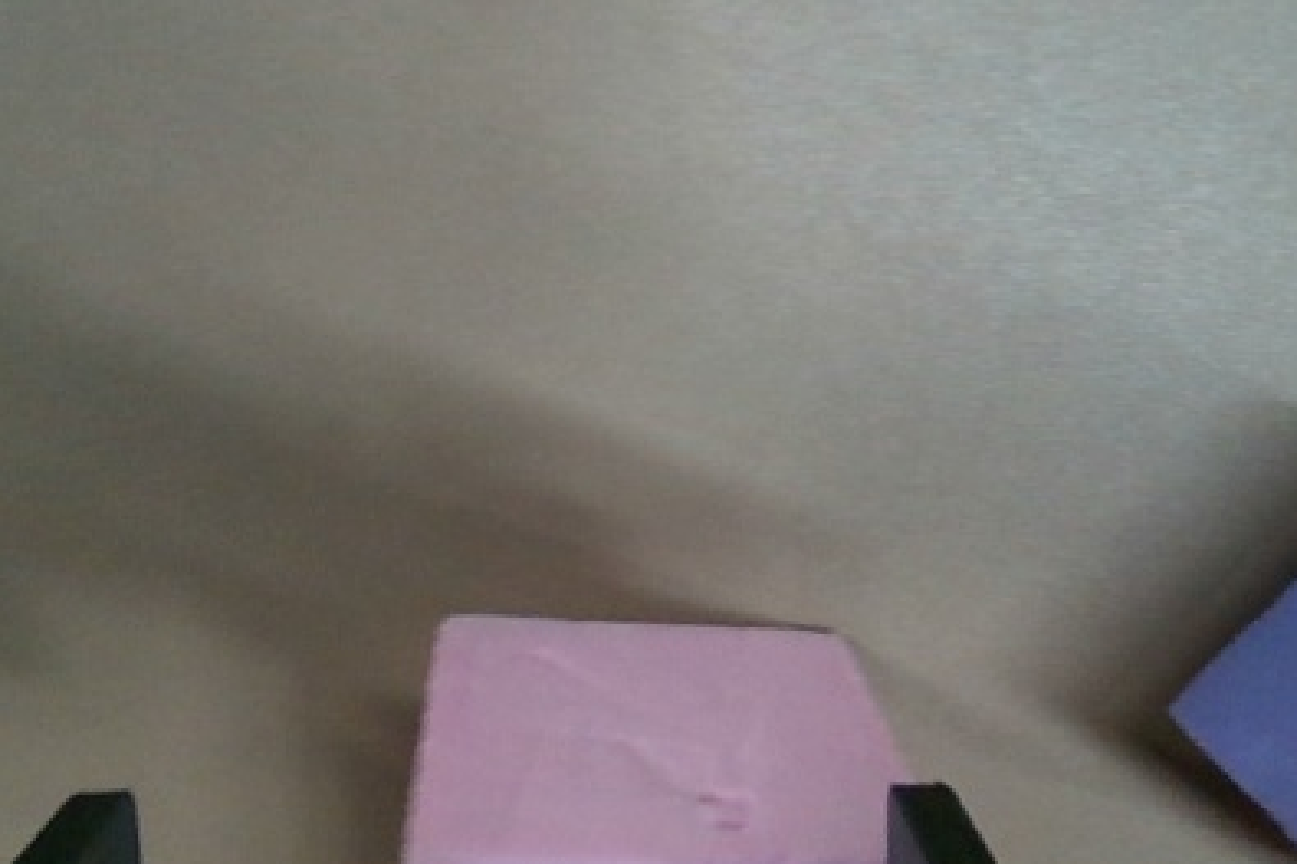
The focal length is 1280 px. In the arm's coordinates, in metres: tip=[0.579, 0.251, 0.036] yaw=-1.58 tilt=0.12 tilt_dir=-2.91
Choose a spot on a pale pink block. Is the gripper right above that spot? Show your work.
Pale pink block: pixel (645, 819)
Spot straight below the gripper: (515, 802)
Error right in the picture: about 0.016 m
Error up in the picture: about 0.005 m
Picture right, in the arm's axes = (cos(yaw), sin(yaw)) = (cos(-1.58), sin(-1.58)) = (-0.009, -1.000)
Picture up, in the arm's axes = (-sin(yaw), cos(yaw)) = (1.000, -0.009)
Move = error right * picture right + error up * picture up = 0.016 * (-0.009, -1.000) + 0.005 * (1.000, -0.009) = (0.005, -0.016) m
New position = tip + move = (0.579, 0.251) + (0.005, -0.016) = (0.584, 0.235) m
Distance to move = sqrt(0.005^2 + (-0.016)^2) = 0.017 m
Lined up (within 0.02 m)? 0.017 < 0.02, so yes
